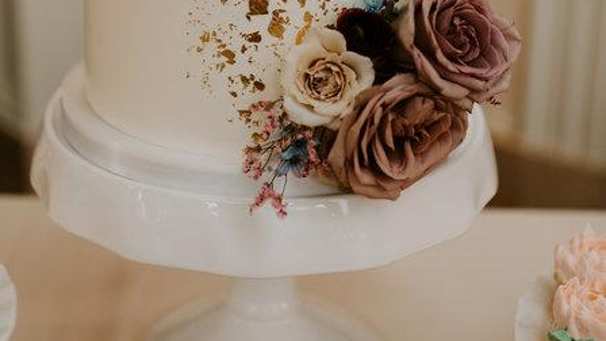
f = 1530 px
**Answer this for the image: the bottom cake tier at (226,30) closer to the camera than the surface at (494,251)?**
yes

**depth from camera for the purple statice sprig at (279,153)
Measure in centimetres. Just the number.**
103.6

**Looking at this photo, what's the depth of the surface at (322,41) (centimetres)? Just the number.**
101.0

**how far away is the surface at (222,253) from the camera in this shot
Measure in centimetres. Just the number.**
102.8

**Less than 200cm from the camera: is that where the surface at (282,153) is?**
yes

